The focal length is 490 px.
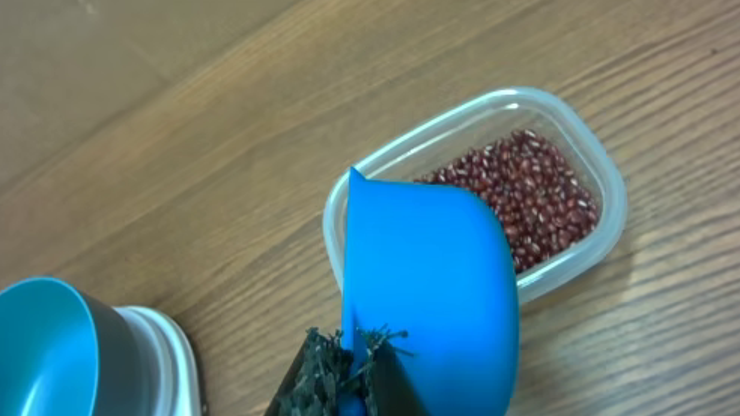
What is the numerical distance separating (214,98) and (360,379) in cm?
47.0

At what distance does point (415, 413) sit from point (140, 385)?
30.8 cm

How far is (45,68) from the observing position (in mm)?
483

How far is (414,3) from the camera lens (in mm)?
442

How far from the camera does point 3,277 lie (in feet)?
1.693

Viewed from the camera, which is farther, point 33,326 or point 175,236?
point 175,236

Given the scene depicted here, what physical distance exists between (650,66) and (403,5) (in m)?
0.218

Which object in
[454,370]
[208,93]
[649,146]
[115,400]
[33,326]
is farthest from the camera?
[208,93]

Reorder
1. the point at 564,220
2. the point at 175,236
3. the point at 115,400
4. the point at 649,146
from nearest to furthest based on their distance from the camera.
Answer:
the point at 564,220 < the point at 115,400 < the point at 649,146 < the point at 175,236

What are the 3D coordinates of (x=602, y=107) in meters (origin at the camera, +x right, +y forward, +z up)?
(0.160, 0.334, 0.069)

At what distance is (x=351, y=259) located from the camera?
0.104 m

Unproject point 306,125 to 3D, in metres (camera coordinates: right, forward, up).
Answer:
(-0.057, 0.434, 0.074)

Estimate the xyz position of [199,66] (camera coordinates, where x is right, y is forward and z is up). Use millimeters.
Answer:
(-188, 528, 156)

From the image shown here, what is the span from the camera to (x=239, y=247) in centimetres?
40.8

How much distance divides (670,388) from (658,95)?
0.184 metres

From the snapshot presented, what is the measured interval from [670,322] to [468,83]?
215mm

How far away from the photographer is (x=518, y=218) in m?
0.276

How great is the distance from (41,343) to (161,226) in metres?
0.133

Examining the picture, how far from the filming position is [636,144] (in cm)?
31.6

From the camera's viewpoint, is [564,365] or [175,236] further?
[175,236]

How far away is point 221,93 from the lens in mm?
496

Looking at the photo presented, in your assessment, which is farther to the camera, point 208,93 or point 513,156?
point 208,93

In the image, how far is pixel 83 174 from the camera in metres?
0.533
